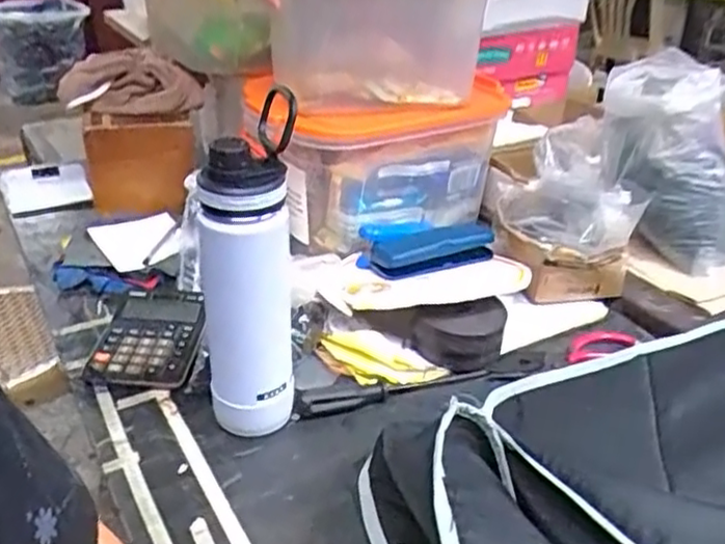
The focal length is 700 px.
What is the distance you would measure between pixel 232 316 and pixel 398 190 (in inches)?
17.36

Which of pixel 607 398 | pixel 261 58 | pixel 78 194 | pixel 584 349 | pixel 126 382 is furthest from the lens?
pixel 78 194

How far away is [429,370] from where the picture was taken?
71.9 centimetres

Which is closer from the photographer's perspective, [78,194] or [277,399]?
[277,399]

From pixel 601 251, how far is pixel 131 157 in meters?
0.629

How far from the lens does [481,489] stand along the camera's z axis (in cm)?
47.8

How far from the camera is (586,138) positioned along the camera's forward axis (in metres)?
0.938

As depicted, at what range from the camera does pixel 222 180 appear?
541mm

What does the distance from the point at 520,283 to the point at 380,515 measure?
33.9cm

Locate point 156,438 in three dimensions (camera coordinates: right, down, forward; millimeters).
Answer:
(-189, 153, 642)

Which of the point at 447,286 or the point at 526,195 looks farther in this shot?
the point at 526,195

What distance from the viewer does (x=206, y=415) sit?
0.666 meters

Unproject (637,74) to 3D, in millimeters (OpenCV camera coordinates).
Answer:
(381, -274, 969)

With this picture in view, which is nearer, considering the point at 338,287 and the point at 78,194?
the point at 338,287

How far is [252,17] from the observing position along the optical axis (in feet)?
3.121

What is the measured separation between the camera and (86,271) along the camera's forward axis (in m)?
0.865

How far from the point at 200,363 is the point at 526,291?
38.5cm

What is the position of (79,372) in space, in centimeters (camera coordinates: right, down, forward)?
(-28.5, 10.1, 70.4)

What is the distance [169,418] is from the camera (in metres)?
0.665

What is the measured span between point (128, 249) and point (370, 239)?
0.367m

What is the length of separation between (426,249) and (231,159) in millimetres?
363

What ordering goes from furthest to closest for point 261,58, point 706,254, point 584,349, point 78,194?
1. point 78,194
2. point 261,58
3. point 706,254
4. point 584,349

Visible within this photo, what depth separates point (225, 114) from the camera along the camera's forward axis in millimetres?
1136
